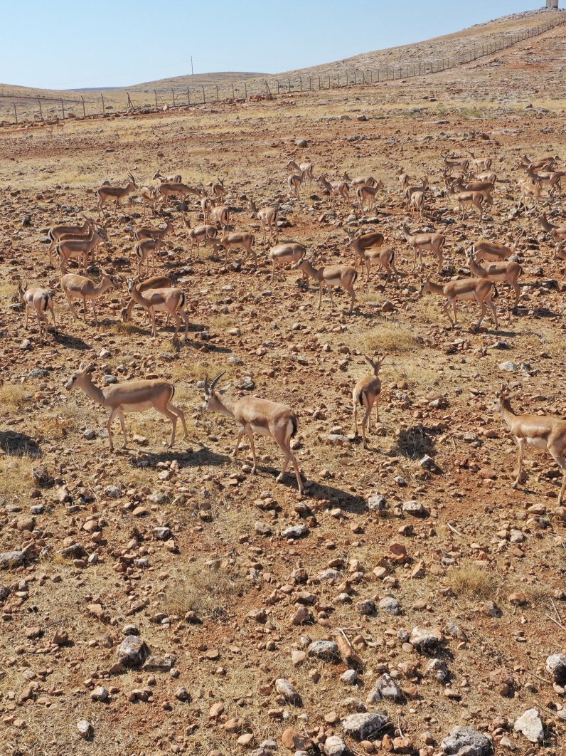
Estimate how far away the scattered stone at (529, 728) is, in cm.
669.9
